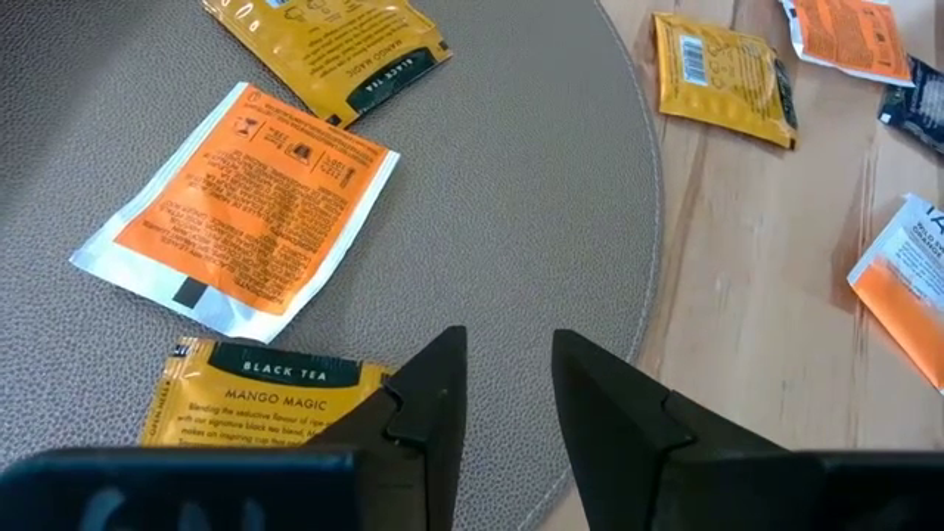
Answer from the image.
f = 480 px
Prompt: Pulling the yellow sachet at (244, 391) to centre it in the picture: is the leading edge its right or left side? Answer in JSON.
Response: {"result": "right"}

Prompt: If a printer prints this photo starting from its bottom edge, which of the yellow sachet at (244, 391) or the orange sachet at (244, 207) gets printed first? Answer in JSON.
Response: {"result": "the yellow sachet"}

Prompt: Viewed upside down, would the orange sachet at (244, 207) look lower in the photo than the yellow sachet at (244, 391)? Answer in JSON.
Response: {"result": "yes"}

